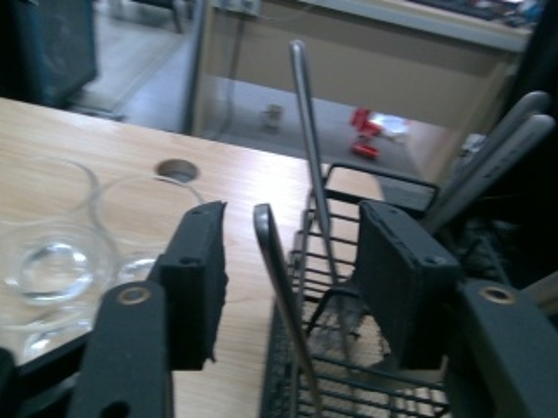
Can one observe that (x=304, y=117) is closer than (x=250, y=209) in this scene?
Yes

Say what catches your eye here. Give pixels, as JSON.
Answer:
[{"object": "thin metal utensil handle", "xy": [276, 262]}]

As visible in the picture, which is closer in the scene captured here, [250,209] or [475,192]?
[475,192]

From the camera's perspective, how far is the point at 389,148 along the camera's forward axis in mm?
2176

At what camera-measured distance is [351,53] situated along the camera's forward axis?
4.966ft

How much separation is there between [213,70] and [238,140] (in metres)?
0.40

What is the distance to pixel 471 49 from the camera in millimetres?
1495

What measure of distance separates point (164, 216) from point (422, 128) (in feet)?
6.68

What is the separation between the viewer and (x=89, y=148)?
1.405 feet

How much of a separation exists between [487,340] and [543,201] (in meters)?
1.37

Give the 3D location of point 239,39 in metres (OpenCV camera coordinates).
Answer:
(-0.156, -0.669, 1.479)

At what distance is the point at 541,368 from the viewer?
0.172 ft

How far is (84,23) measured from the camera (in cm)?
172.0

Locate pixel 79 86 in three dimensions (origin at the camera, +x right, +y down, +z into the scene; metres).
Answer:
(-0.963, -0.593, 1.769)

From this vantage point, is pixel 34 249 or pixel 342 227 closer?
pixel 34 249

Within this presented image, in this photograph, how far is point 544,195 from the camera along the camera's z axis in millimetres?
1187

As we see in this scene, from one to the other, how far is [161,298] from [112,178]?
36.9 cm

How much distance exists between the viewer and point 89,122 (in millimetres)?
473
